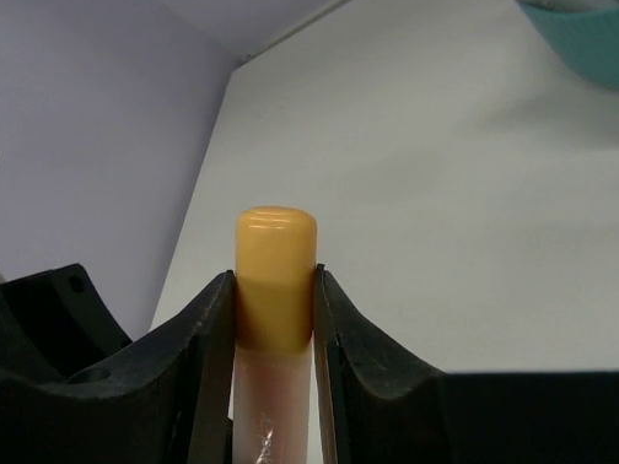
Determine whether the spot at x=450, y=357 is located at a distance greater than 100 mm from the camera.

Yep

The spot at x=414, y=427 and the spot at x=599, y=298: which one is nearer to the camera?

spot at x=414, y=427

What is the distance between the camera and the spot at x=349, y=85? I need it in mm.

540

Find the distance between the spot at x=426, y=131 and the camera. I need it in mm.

427

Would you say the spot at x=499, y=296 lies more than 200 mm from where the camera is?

Yep

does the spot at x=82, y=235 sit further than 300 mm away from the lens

Yep

